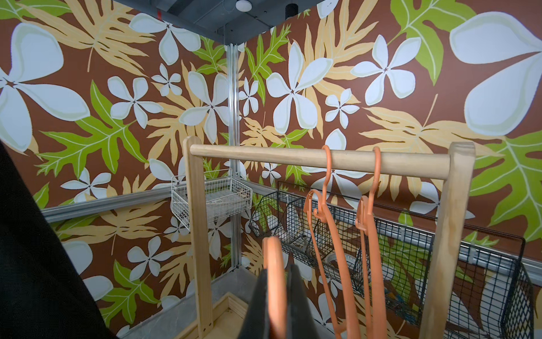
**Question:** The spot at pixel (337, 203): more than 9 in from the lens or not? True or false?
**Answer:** true

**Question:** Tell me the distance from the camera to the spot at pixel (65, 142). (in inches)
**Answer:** 19.4 in.

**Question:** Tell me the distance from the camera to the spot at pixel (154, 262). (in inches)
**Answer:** 27.5 in or so.

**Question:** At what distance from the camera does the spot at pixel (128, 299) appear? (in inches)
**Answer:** Roughly 25.7 in from the viewpoint.

